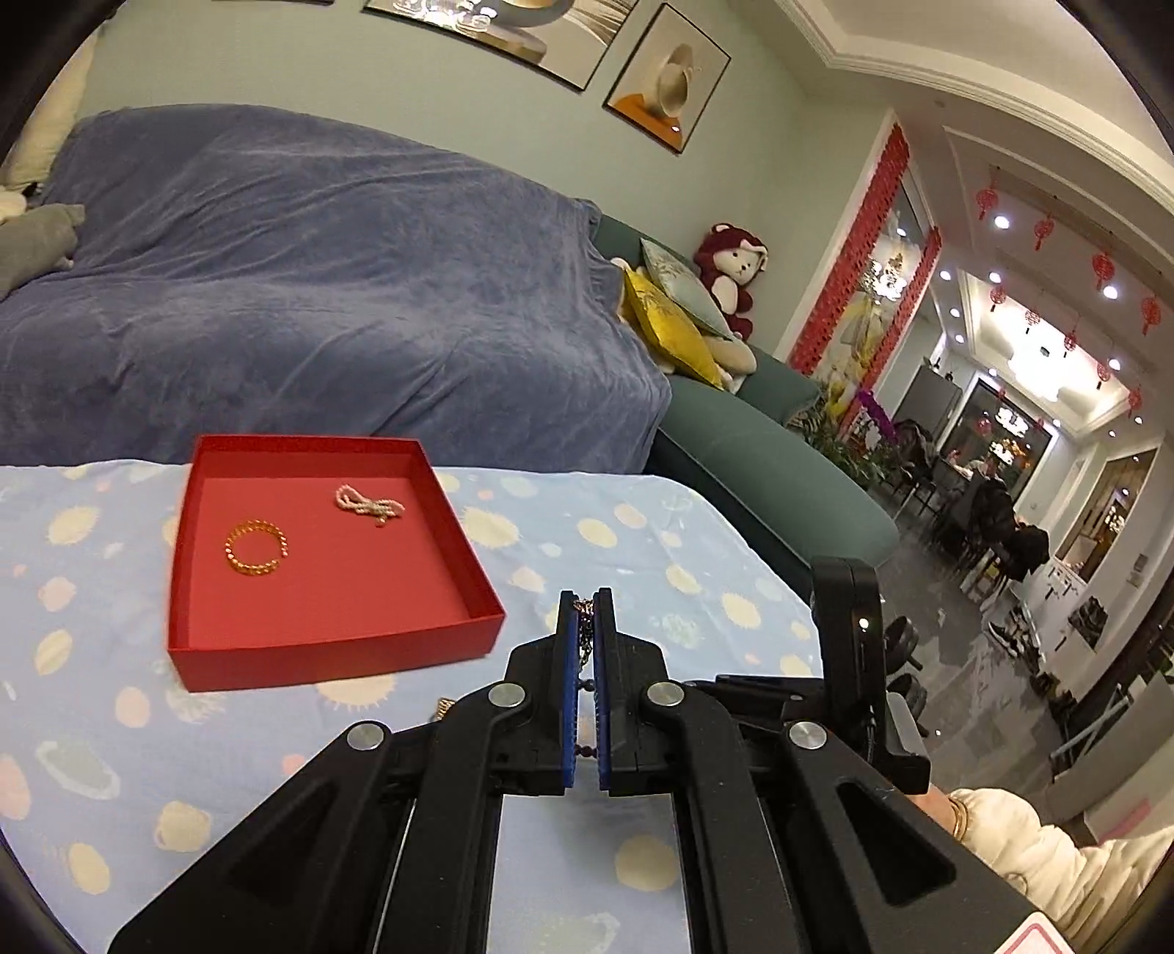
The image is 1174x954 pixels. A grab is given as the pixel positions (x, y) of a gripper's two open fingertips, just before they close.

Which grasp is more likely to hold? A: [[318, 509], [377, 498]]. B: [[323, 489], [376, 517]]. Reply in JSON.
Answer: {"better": "A", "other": "finger_hits_object"}

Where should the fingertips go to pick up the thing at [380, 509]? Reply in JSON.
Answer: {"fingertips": [[365, 536], [379, 495]]}

